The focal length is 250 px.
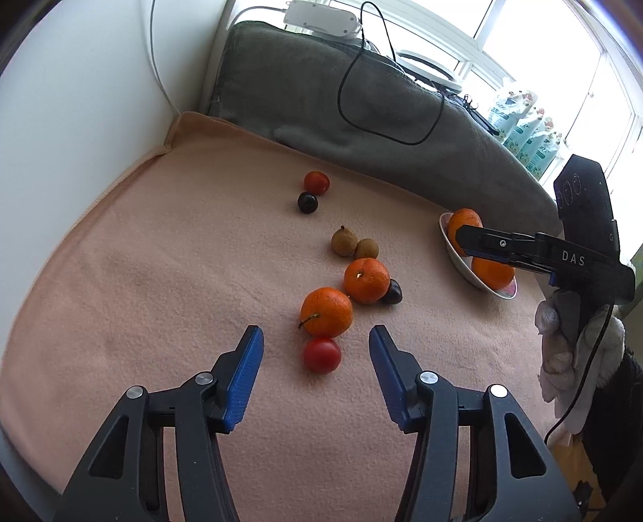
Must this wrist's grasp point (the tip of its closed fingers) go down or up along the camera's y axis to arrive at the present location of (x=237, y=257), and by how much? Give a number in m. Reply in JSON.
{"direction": "up", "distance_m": 0.043}

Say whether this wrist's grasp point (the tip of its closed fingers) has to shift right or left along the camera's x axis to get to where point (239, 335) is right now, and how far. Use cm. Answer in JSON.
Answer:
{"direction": "left", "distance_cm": 5.3}

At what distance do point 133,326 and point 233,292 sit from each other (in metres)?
0.081

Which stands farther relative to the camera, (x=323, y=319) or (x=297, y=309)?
(x=297, y=309)

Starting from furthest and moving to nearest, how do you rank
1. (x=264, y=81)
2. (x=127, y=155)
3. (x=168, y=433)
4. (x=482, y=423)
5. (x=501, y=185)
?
(x=501, y=185) → (x=264, y=81) → (x=127, y=155) → (x=168, y=433) → (x=482, y=423)

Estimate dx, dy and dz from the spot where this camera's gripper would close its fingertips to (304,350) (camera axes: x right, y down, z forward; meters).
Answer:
(-0.009, 0.024, 0.038)

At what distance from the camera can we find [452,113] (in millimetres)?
291

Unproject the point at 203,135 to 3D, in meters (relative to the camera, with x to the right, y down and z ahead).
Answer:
(-0.163, -0.189, 0.291)

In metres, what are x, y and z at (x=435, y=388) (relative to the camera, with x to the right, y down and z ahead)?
(0.040, 0.041, 0.069)

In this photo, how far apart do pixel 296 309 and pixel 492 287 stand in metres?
0.286

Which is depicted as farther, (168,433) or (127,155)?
(127,155)

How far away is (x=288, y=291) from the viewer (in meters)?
0.199

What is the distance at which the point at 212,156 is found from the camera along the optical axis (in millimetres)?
288

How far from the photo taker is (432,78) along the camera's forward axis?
1.417ft

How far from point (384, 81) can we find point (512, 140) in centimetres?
48.0

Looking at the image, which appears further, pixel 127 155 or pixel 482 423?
pixel 127 155

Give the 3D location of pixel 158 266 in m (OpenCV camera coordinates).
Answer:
(-0.125, 0.000, 0.165)

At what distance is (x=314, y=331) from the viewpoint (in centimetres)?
16.7

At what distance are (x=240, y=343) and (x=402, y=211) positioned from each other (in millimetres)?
336

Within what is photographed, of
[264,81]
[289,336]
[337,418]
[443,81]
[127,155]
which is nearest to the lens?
[337,418]

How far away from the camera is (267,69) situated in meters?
0.266

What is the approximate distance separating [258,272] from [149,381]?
4.81 inches

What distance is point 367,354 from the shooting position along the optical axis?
185 millimetres

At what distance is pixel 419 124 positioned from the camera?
30.7 centimetres

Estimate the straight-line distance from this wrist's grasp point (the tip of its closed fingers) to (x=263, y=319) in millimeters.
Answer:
57

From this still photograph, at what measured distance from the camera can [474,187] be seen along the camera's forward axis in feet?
1.199

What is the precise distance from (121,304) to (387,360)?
17.3cm
